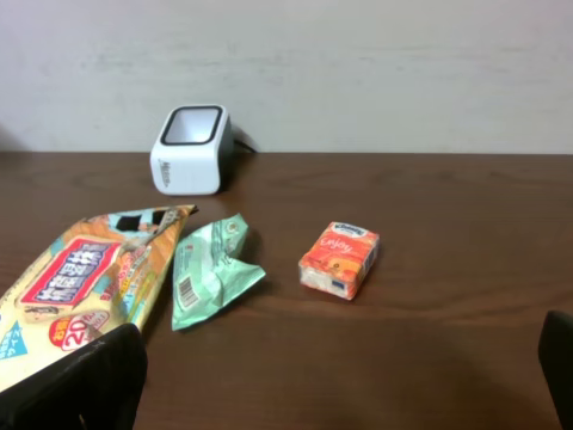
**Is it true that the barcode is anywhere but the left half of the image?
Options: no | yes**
no

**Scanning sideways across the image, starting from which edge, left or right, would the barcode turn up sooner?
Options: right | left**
left

